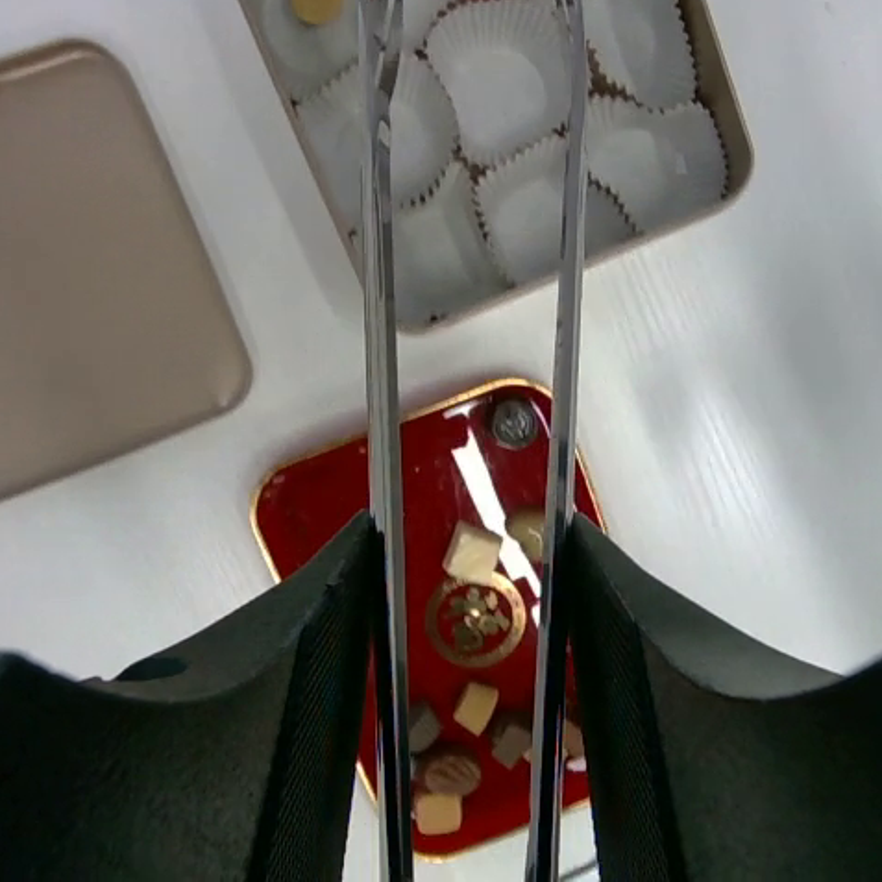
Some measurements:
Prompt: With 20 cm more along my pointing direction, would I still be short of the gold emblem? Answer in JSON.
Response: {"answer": false}

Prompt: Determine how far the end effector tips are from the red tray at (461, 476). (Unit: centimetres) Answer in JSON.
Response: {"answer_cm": 23.3}

